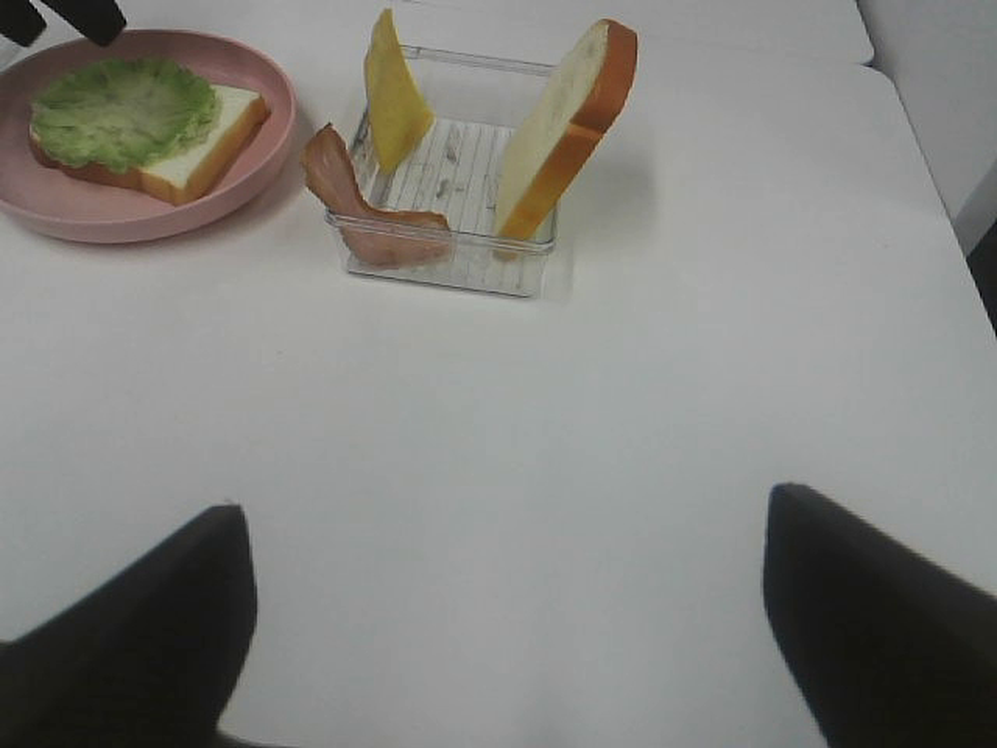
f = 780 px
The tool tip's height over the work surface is 23.4 cm.
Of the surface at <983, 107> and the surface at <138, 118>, the surface at <983, 107> is higher.
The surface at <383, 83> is 5.5 cm above the work surface.
